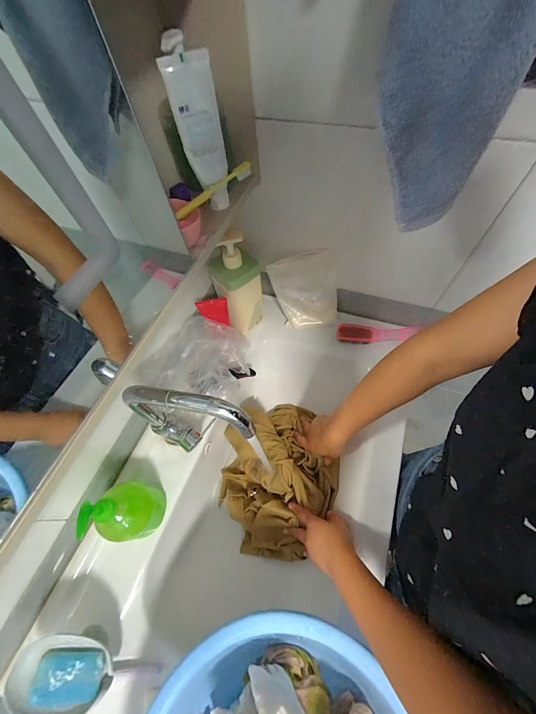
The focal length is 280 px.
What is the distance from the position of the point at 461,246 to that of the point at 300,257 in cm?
26.9

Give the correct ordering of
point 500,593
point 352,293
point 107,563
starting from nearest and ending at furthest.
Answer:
point 500,593 → point 107,563 → point 352,293

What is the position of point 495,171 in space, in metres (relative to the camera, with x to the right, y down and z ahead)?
(0.291, -0.238, 0.356)

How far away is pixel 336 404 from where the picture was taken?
0.618 metres

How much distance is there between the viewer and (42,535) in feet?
1.299

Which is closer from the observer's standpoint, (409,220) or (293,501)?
(409,220)

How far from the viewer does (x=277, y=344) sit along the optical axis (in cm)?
66.1

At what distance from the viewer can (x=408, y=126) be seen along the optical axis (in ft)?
0.907

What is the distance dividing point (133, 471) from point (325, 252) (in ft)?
1.785

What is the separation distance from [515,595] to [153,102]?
606 mm

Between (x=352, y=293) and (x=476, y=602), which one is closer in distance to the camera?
(x=476, y=602)

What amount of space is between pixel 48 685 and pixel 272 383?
0.554 m

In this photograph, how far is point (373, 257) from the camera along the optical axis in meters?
0.523

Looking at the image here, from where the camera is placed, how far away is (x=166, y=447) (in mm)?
539

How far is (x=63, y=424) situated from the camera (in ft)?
1.749

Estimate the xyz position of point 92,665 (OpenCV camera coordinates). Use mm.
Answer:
(-228, 402, 361)

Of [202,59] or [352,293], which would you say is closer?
[202,59]

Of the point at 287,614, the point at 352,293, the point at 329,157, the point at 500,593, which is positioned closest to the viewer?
the point at 500,593

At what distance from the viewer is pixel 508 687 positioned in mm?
187

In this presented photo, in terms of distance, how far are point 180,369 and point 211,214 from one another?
275mm

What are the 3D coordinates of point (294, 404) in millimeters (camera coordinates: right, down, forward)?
(65, 119, 690)

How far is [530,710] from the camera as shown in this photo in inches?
6.79

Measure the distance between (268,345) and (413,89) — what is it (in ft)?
1.571
